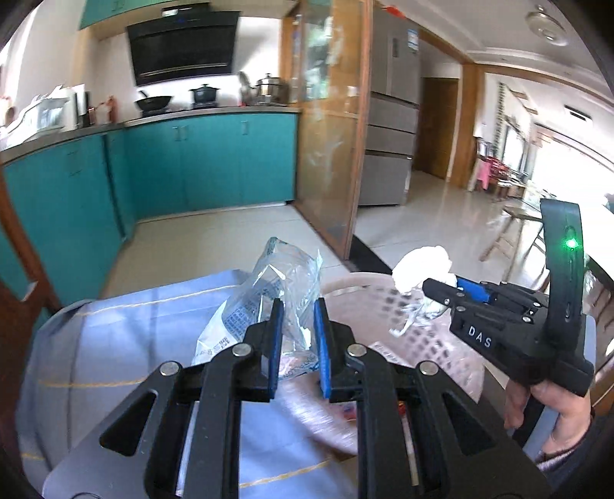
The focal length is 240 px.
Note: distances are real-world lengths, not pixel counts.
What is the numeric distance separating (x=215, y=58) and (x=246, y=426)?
2187mm

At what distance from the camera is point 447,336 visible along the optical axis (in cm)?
28.2

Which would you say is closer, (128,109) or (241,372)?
(241,372)

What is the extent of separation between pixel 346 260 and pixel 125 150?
5.272 ft

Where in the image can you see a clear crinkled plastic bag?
(269, 292)

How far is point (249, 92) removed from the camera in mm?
1439

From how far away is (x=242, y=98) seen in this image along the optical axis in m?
1.464

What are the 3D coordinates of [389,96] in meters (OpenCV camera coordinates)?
(0.727, -1.200, 1.490)

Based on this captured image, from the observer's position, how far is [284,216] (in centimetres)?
171.6

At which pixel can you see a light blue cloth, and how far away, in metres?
(127, 346), 0.258 metres

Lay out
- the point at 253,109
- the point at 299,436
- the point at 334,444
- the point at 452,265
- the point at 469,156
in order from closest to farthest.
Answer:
1. the point at 334,444
2. the point at 299,436
3. the point at 452,265
4. the point at 253,109
5. the point at 469,156

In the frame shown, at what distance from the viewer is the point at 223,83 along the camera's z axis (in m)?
1.587

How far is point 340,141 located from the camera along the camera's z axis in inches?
43.30

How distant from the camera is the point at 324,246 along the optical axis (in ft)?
4.499

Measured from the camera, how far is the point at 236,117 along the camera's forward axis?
1.402 m

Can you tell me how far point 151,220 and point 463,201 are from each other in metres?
3.558

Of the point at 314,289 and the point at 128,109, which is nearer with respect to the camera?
the point at 314,289

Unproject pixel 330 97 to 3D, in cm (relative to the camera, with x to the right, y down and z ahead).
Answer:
(18.3, -82.3, 109.8)

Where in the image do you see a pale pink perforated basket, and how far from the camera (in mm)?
(368, 303), 356 mm

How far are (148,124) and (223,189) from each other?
0.755 metres

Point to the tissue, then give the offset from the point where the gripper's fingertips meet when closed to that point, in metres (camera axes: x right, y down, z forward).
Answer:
(422, 265), offset (0.118, -0.018, 0.070)
